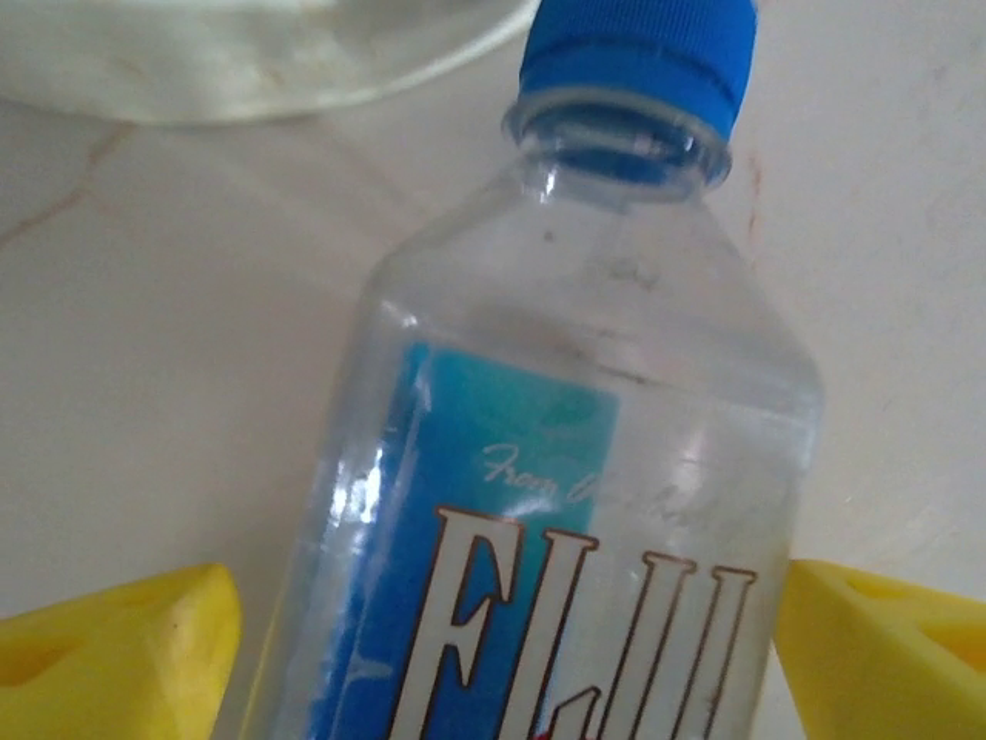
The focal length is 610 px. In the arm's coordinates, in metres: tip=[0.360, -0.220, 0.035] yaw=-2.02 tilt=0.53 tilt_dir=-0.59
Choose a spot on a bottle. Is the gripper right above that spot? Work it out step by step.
Bottle: pixel (570, 509)
Spot straight below the gripper: (503, 594)
Error right in the picture ≈ 0.006 m
Error up in the picture ≈ 0.016 m
Picture right, in the arm's axes = (cos(yaw), sin(yaw)) = (cos(-2.02), sin(-2.02)) = (-0.434, -0.901)
Picture up, in the arm's axes = (-sin(yaw), cos(yaw)) = (0.901, -0.434)
Move = error right × picture right + error up × picture up = 0.006 × (-0.434, -0.901) + 0.016 × (0.901, -0.434) = (0.012, -0.012) m
Goal = tip + move = (0.360, -0.220) + (0.012, -0.012) = (0.372, -0.232) m
Length of the move = √(0.012² + (-0.012)²) = 0.017 m
Lined up (within 0.02 m)? 0.017 < 0.02, so yes
